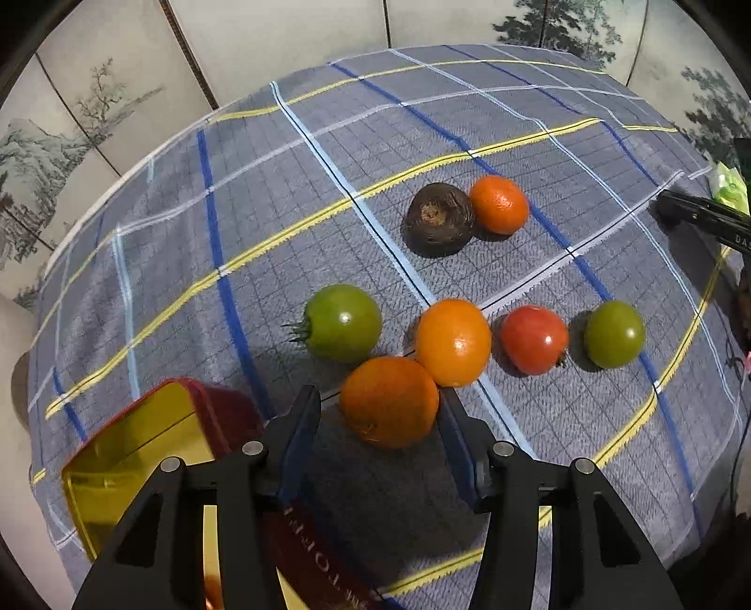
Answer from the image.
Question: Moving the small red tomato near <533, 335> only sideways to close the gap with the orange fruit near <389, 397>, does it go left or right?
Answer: left

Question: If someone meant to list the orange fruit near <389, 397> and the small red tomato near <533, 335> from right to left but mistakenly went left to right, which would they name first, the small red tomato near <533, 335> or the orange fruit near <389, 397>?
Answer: the orange fruit

